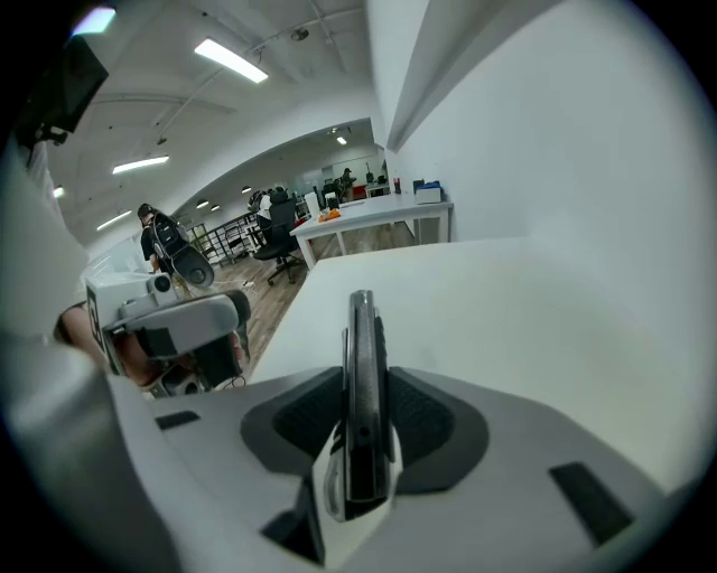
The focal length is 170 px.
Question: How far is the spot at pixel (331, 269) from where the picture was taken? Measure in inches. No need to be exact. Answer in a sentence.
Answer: The estimated depth of the spot at pixel (331, 269) from the camera is 16 inches.

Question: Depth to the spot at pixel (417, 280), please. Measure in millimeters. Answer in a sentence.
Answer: The spot at pixel (417, 280) lies at roughly 296 millimeters from the camera.

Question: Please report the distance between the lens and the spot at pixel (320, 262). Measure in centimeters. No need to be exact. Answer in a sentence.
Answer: Relative to the camera, the spot at pixel (320, 262) sits at a depth of 44 centimeters.

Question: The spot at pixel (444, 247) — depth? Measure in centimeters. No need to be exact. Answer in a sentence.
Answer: The spot at pixel (444, 247) appears at a camera distance of 37 centimeters.

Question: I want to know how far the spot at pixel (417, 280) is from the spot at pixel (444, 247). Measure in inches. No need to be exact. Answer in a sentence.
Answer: The spot at pixel (444, 247) lies at a distance from the spot at pixel (417, 280) of about 6 inches.

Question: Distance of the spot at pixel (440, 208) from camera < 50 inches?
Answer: Yes.

